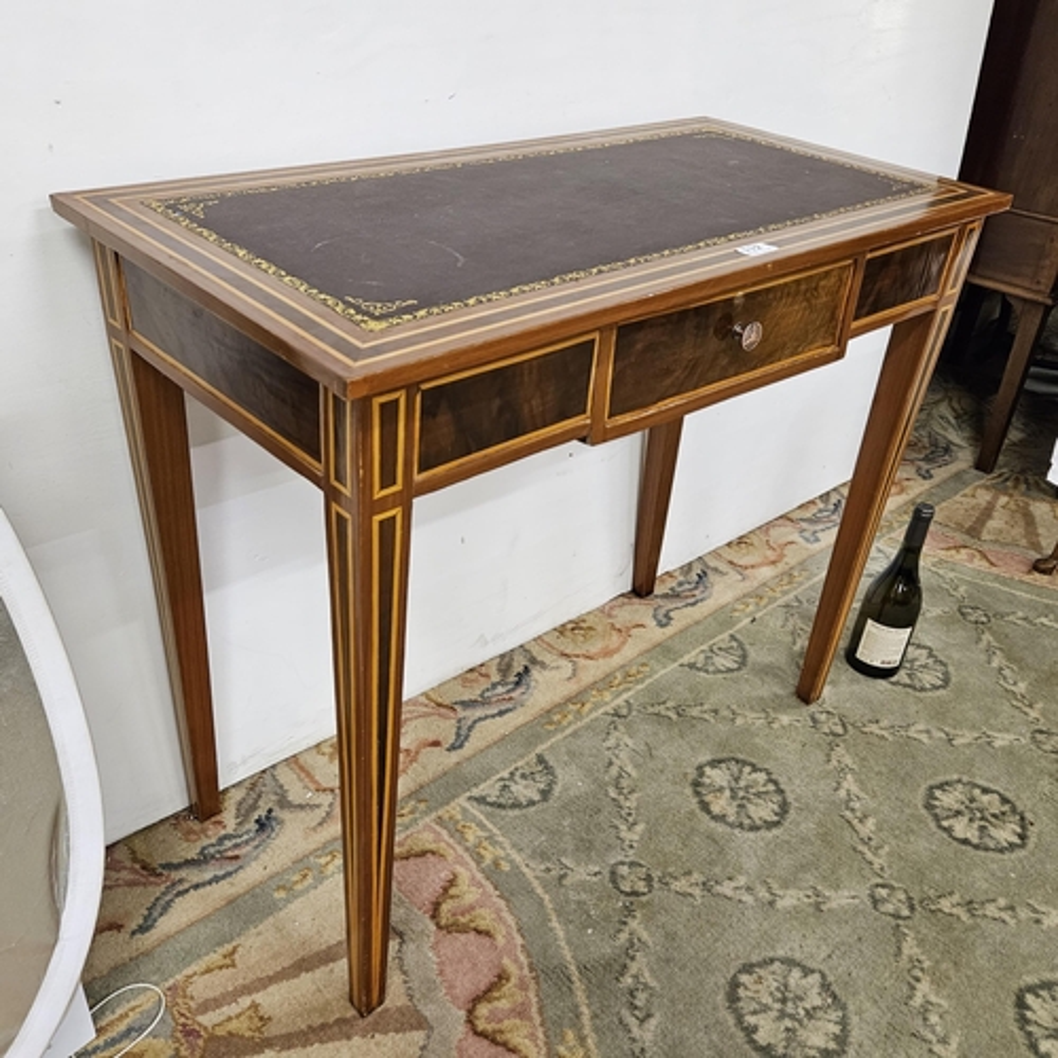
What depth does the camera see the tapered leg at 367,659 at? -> 5.5ft
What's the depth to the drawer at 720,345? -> 6.0ft
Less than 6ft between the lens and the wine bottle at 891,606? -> no
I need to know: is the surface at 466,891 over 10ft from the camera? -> no
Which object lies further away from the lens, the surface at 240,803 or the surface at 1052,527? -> the surface at 1052,527
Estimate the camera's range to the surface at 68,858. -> 5.8ft
